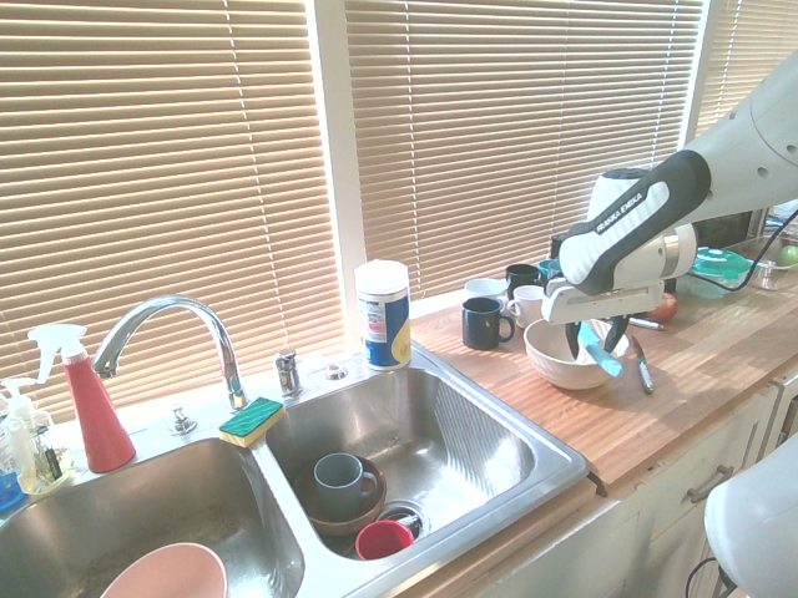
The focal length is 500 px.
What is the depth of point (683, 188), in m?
0.49
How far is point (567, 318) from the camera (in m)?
0.83
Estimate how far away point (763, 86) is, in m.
0.44
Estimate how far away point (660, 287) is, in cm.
81.1
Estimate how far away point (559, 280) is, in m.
0.81
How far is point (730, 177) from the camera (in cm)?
46.6
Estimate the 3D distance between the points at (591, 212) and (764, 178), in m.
0.29
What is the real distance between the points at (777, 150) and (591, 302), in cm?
41.1
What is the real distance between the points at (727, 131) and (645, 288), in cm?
39.3
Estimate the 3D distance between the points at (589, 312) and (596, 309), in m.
0.01
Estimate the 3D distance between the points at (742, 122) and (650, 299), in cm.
42.7
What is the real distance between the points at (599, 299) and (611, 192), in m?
0.20
